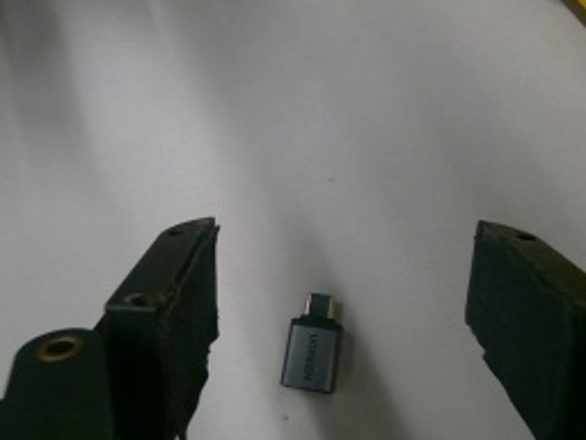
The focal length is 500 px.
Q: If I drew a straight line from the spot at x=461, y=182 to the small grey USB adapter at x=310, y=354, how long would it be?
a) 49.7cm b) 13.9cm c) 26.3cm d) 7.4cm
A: d) 7.4cm
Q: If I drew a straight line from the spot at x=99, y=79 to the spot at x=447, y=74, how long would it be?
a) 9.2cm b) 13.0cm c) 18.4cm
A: b) 13.0cm
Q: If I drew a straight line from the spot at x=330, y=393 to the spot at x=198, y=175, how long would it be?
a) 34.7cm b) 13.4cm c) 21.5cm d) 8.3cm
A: d) 8.3cm
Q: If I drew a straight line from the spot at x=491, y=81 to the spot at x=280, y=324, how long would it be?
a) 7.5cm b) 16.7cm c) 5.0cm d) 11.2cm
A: d) 11.2cm
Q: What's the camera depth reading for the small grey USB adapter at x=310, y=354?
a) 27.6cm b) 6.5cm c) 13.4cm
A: c) 13.4cm
